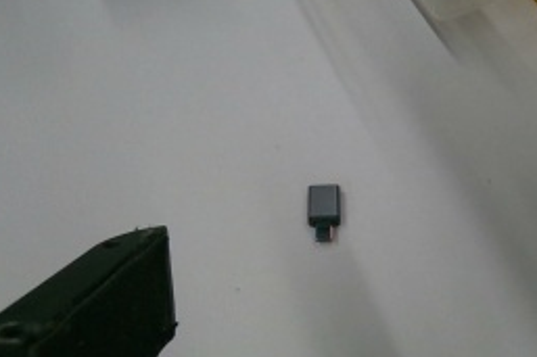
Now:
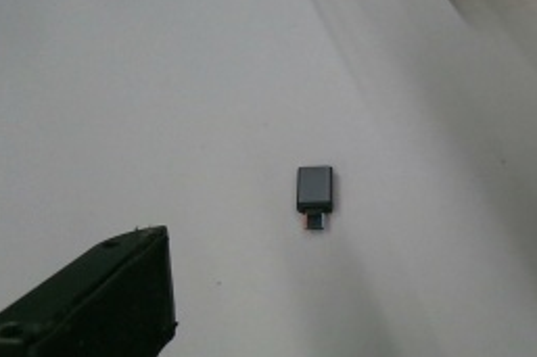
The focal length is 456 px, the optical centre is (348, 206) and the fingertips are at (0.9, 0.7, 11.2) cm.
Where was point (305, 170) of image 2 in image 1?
[315, 188]
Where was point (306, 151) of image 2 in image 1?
[313, 170]
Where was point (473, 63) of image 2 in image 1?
[461, 95]
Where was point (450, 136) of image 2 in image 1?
[442, 159]
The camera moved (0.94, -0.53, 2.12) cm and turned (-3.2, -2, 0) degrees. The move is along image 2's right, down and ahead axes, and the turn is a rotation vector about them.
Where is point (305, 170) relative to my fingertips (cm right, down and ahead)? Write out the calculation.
In image 1: (315, 188)
Lens distortion: small
Corrected for the turn = (315, 188) rotated by (3.2, 2, 0) degrees = (331, 162)
Parallax in x = 331 - 305 = 26 px
Pixels from centre = 331 - 348 = -17 px
Depth = (focal length * move right - pixels from centre * move ahead) / parallax = (456 * 0.94 - (-17) * 2.12) / 26 = (428.64 - (-36.04)) / 26 = 464.68 / 26 = 17.9 cm
Right of the camera = (x - centre x) * depth / focal length = (305 - 348) * 17.9 / 456 = -1.7 cm
Down from the camera = (y - centre y) * depth / focal length = (170 - 206) * 17.9 / 456 = -1.4 cm
From the fingertips = (right, down, depth) - fingertips = (-1.7, -1.4, 17.9) - (0.9, 0.7, 11.2) = (-2.6, -2.1, 6.7) cm
Would the fingertips close on that exact spot? no
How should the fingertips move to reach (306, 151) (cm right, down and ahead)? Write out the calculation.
In image 1: (313, 170)
Lens distortion: small
Corrected for the turn = (313, 170) rotated by (3.2, 2, 0) degrees = (329, 144)
Parallax in x = 329 - 306 = 23 px
Pixels from centre = 329 - 348 = -19 px
Depth = (focal length * move right - pixels from centre * move ahead) / parallax = (456 * 0.94 - (-19) * 2.12) / 23 = (428.64 - (-40.28)) / 23 = 468.92 / 23 = 20.4 cm
Right of the camera = (x - centre x) * depth / focal length = (306 - 348) * 20.4 / 456 = -1.9 cm
Down from the camera = (y - centre y) * depth / focal length = (151 - 206) * 20.4 / 456 = -2.5 cm
From the fingertips = (right, down, depth) - fingertips = (-1.9, -2.5, 20.4) - (0.9, 0.7, 11.2) = (-2.8, -3.2, 9.2) cm
Would the fingertips close on that exact spot? no
